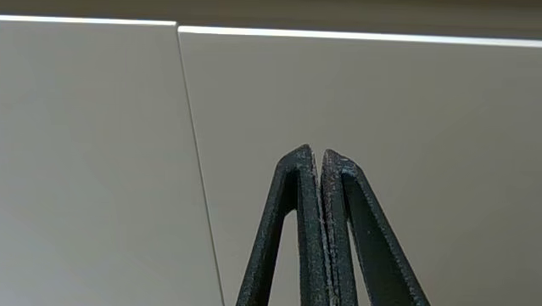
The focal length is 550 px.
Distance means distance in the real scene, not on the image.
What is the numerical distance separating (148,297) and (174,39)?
0.804 feet

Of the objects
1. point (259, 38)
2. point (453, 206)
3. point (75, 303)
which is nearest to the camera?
point (259, 38)

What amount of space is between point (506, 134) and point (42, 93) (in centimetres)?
26.0

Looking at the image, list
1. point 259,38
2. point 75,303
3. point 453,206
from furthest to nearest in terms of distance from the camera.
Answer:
point 75,303 → point 453,206 → point 259,38

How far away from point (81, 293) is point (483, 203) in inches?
12.88

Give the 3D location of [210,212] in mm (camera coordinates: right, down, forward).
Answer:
(-40, 39, 363)

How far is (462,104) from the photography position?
0.29 metres

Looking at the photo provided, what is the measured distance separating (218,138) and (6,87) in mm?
125

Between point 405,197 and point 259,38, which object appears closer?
point 259,38

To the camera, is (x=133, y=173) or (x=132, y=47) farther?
(x=133, y=173)

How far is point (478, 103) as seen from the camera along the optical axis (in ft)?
0.94

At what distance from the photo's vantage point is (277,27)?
0.28 m

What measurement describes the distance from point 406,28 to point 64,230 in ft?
0.92

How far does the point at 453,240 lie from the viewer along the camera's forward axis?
0.35 meters

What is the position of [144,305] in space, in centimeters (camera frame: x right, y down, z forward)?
(-10.6, 12.8, 45.7)

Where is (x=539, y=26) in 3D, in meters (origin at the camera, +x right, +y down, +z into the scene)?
(0.128, -0.060, 0.264)

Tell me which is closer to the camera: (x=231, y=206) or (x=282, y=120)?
(x=282, y=120)

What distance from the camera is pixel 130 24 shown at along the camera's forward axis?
28.4cm

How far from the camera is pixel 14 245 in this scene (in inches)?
16.60

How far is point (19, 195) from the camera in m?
0.38

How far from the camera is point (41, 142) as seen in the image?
34.5 centimetres

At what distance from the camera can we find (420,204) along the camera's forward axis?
1.104 ft

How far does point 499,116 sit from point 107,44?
0.685ft
